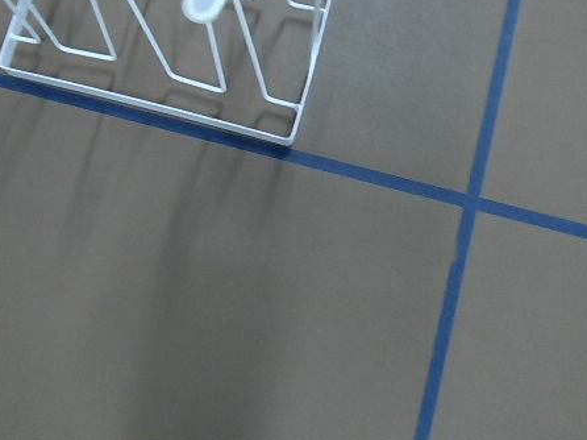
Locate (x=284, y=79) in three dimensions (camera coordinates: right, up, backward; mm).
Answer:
(-6, 105, -450)

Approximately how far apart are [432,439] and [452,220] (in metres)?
0.148

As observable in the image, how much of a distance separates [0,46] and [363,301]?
0.334 metres

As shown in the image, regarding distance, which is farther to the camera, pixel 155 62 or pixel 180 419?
pixel 155 62

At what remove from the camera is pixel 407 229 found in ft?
1.432

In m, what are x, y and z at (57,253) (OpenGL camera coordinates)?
(-0.169, -0.024, -0.431)

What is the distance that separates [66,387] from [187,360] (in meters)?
0.085

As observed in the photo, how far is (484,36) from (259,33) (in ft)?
0.555

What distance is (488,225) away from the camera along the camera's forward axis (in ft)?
1.436

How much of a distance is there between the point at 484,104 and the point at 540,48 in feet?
0.204

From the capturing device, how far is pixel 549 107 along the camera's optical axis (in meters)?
0.450

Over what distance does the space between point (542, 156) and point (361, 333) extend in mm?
183

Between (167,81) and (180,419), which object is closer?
(180,419)

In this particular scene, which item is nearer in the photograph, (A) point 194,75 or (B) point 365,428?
(B) point 365,428

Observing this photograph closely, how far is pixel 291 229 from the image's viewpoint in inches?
17.13

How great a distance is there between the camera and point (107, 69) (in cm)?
44.9

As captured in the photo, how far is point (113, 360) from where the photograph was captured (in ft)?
1.379

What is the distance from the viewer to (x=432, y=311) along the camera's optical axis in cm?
42.9

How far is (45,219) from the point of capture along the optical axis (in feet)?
1.424

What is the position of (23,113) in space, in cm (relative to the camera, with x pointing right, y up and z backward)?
(-20.3, 7.9, -44.5)

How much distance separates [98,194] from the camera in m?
0.437
